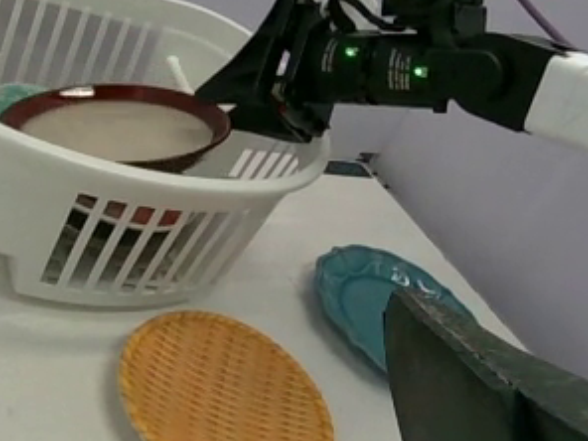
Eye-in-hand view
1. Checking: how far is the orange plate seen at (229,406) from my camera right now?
60.4cm
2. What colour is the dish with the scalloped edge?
Teal blue
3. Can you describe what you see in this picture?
A black robot gripper is at a white slatted basket holding a bowl with a dark brown rim, on a white table with a round woven mat and a scalloped dish.
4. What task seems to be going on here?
Moving a bowl into or out of a basket
